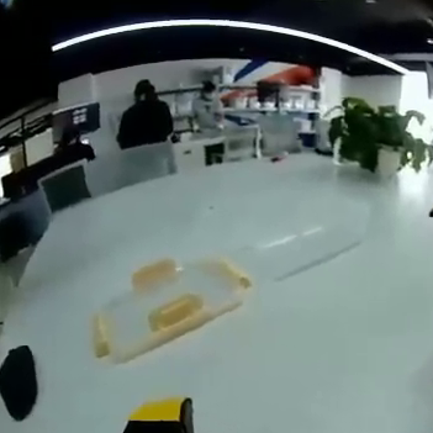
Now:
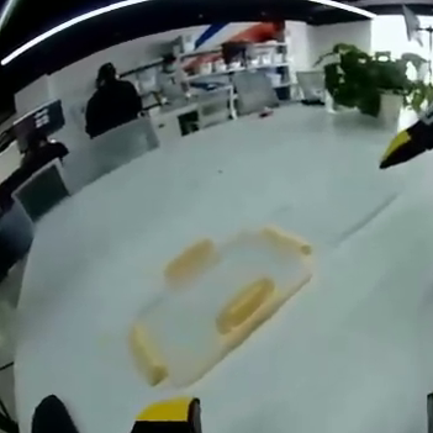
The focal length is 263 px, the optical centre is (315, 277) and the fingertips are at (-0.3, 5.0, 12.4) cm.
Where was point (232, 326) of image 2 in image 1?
[161, 326]
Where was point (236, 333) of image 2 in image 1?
[165, 332]
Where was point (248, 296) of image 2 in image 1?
[177, 305]
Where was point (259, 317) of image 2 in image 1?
[188, 325]
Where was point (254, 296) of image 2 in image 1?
[182, 307]
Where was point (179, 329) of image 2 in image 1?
[129, 323]
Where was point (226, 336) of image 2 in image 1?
[156, 332]
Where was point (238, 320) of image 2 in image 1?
[167, 322]
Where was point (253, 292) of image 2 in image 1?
[181, 303]
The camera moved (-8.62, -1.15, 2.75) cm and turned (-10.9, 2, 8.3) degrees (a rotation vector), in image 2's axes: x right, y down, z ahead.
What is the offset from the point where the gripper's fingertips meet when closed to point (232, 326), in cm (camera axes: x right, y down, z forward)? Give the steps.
Match in image 1: (161, 326)
Lens distortion: too large to triangulate
Estimated depth ≈ 19.1 cm
Right of the camera ≈ -6.3 cm
Down from the camera ≈ 3.7 cm
From the fingertips = (right, down, depth) − fingertips = (-6.3, 3.7, 19.1) − (-0.3, 5.0, 12.4) = (-6.0, -1.3, 6.7) cm
Would the fingertips close on that exact spot? no
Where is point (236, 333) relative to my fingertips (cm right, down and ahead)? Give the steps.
Match in image 1: (165, 332)
Lens distortion: too large to triangulate
Estimated depth ≈ 19.5 cm
Right of the camera ≈ -6.1 cm
Down from the camera ≈ 4.4 cm
From the fingertips = (right, down, depth) − fingertips = (-6.1, 4.4, 19.5) − (-0.3, 5.0, 12.4) = (-5.8, -0.6, 7.1) cm
Would the fingertips close on that exact spot? no
